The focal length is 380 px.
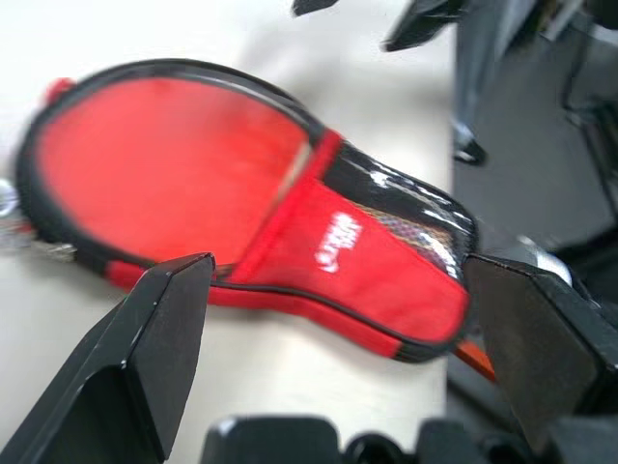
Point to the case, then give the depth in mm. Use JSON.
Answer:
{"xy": [359, 258], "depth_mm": 220}

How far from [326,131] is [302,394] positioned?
0.169 m

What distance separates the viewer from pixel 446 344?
205mm

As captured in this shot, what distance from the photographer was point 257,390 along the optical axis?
7.91 inches

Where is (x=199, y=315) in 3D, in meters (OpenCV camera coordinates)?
(-0.026, 0.020, 0.091)

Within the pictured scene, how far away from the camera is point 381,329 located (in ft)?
0.669

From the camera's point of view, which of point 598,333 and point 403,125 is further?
point 403,125

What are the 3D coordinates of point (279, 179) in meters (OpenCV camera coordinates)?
(-0.018, -0.035, 0.241)

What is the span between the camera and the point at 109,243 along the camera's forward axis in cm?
19.0

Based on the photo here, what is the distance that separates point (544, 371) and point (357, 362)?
0.526 ft

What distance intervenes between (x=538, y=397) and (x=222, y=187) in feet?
0.639

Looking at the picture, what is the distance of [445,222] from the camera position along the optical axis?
251mm

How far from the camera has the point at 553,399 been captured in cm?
6.8

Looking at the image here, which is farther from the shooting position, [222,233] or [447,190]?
[447,190]

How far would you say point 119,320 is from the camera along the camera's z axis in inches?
2.57

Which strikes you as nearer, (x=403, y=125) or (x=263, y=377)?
(x=263, y=377)

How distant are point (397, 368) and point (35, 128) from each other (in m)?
0.250

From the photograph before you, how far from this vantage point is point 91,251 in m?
0.186
